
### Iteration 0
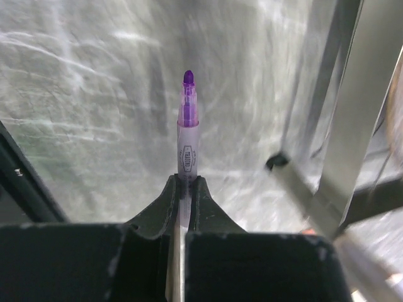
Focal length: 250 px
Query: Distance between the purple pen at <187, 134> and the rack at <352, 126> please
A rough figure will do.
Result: 106 mm
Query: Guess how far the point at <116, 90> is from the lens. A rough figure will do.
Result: 155 mm

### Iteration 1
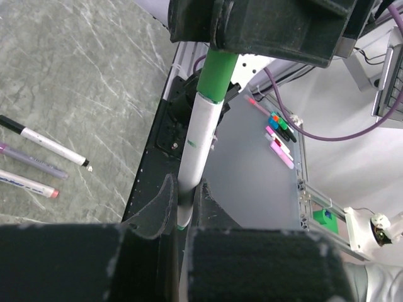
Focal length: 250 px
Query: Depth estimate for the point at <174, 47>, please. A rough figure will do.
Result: 613 mm
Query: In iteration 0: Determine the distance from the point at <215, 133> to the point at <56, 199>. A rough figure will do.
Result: 137 mm
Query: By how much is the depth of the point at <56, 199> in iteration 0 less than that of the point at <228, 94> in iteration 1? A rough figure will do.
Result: 219 mm
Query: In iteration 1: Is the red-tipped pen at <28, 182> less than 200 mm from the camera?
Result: no
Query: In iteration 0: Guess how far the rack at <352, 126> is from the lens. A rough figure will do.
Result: 151 mm
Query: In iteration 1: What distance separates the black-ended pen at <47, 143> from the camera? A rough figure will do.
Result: 337 mm
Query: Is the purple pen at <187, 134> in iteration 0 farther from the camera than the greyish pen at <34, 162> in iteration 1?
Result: no
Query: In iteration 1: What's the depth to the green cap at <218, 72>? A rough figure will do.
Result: 94 mm
